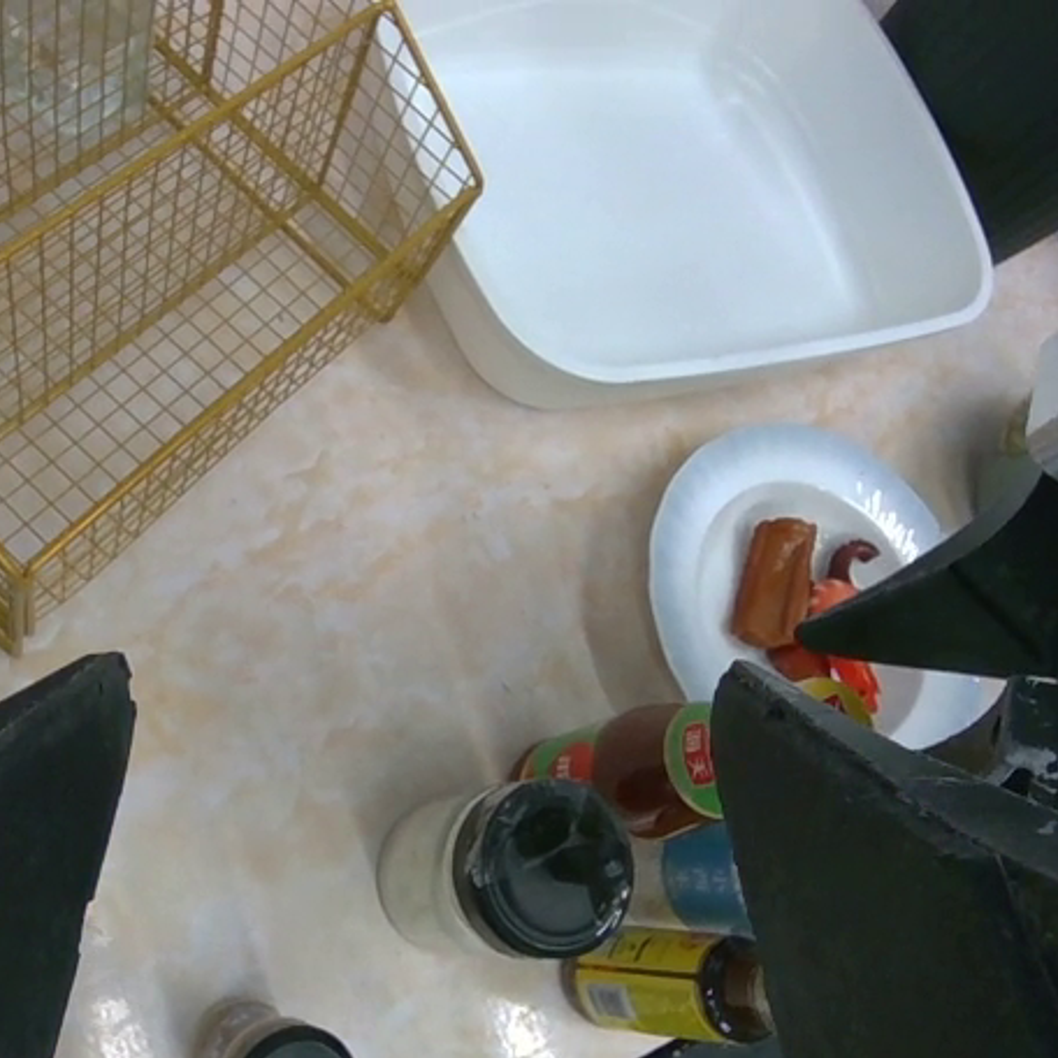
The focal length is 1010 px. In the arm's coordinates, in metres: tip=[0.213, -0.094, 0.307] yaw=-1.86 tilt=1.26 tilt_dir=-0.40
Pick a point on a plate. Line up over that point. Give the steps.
Plate: pixel (773, 469)
Spot straight below the gripper: (180, 853)
Error right in the picture ≈ 0.297 m
Error up in the picture ≈ 0.206 m
Picture right, in the arm's axes = (cos(yaw), sin(yaw)) = (cos(-1.86), sin(-1.86)) = (-0.285, -0.958)
Picture up, in the arm's axes = (-sin(yaw), cos(yaw)) = (0.958, -0.285)
Move = error right × picture right + error up × picture up = 0.297 × (-0.285, -0.958) + 0.206 × (0.958, -0.285) = (0.113, -0.343) m
New position = tip + move = (0.213, -0.094) + (0.113, -0.343) = (0.326, -0.437) m
Distance to move = √(0.113² + (-0.343)²) = 0.361 m
Lined up before the move (within 0.02 m)? 0.361 ≥ 0.02, so no
